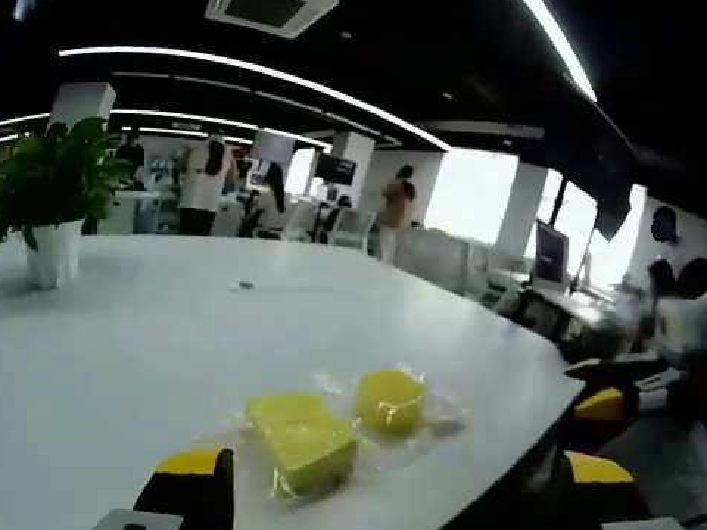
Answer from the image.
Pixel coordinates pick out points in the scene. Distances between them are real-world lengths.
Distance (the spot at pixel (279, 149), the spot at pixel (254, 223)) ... 0.99 meters
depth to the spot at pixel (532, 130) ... 3.51 meters
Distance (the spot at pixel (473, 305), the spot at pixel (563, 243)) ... 0.49 meters
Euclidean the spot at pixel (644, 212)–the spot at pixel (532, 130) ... 2.00 meters
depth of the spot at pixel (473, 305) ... 0.93 meters
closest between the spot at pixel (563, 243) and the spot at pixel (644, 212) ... the spot at pixel (563, 243)
